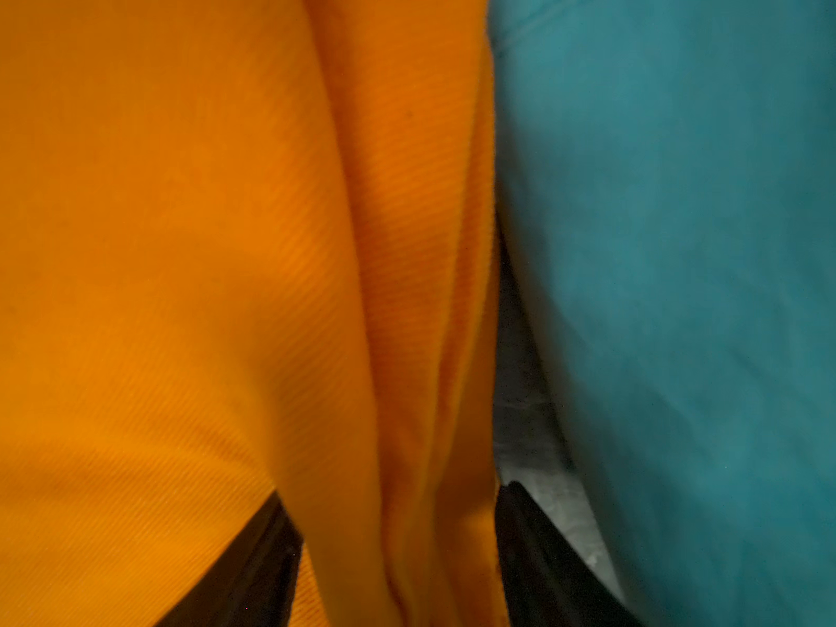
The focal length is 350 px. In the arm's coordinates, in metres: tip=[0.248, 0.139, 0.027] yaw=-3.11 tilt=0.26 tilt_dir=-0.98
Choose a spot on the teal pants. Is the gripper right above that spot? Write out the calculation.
Teal pants: pixel (706, 270)
Going straight down, the gripper lands at: (394, 510)
Error right in the image ≈ 0.055 m
Error up in the image ≈ 0.064 m
Image right, in the arm's axes = (cos(yaw), sin(yaw)) = (cos(-3.11), sin(-3.11)) = (-1.000, -0.032)
Image up, in the arm's axes = (-sin(yaw), cos(yaw)) = (0.032, -1.000)
Move = error right · image right + error up · image up = 0.055 · (-1.000, -0.032) + 0.064 · (0.032, -1.000) = (-0.053, -0.066) m
New position = tip + move = (0.248, 0.139) + (-0.053, -0.066) = (0.195, 0.073) m
Distance to move = √((-0.053)² + (-0.066)²) = 0.085 m
Lined up (within 0.02 m)? 0.085 ≥ 0.02, so no
